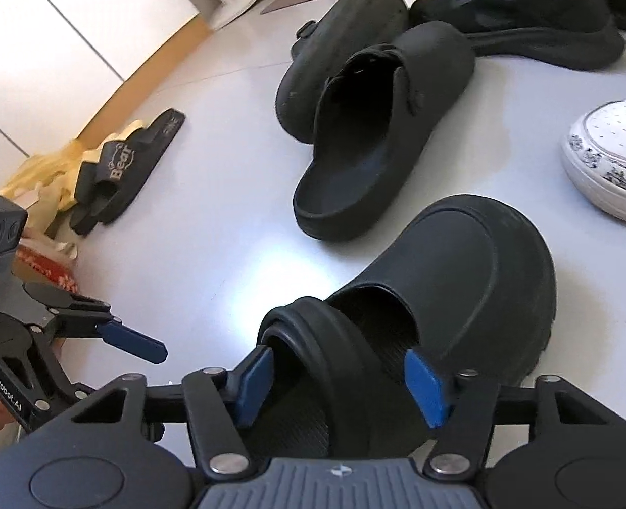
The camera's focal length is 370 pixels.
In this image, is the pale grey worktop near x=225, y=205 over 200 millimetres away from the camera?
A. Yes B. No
A. Yes
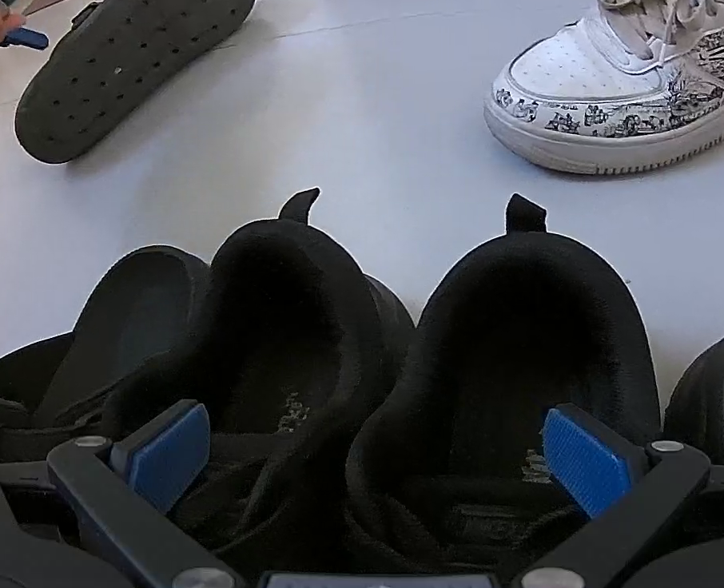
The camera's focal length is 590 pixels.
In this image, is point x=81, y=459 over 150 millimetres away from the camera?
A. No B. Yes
A. No
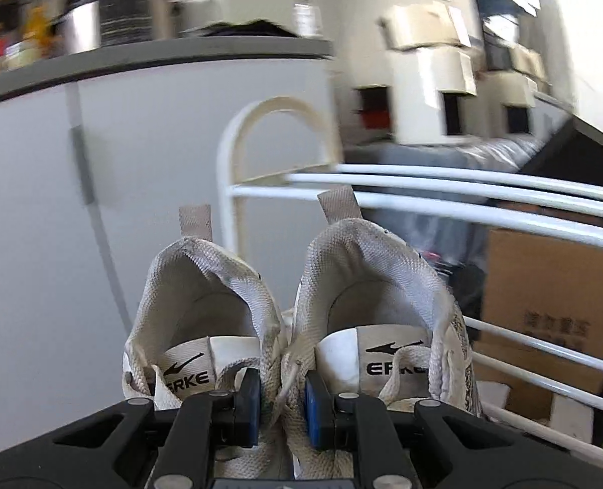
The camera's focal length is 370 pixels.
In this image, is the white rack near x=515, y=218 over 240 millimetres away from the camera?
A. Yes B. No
B. No
